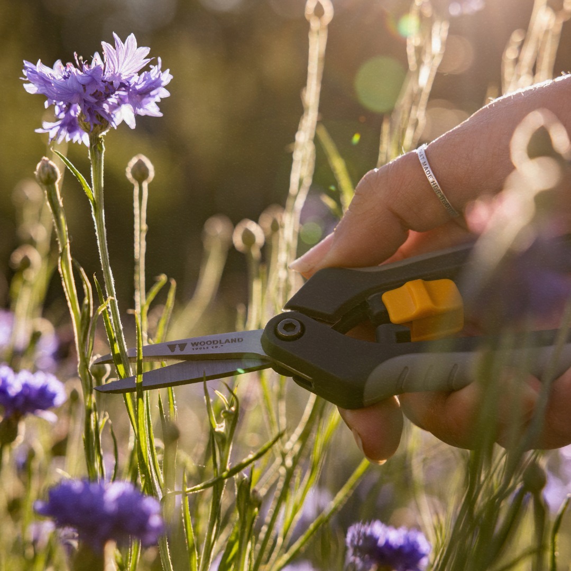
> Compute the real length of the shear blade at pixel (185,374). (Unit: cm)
4.8
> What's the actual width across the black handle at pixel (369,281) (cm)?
1.4
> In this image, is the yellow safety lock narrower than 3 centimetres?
yes
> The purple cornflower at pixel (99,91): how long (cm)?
3.6
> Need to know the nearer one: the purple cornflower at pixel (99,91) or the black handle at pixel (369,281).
purple cornflower
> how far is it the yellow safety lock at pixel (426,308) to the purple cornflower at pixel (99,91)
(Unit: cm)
10.8
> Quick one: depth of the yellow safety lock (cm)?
26.4
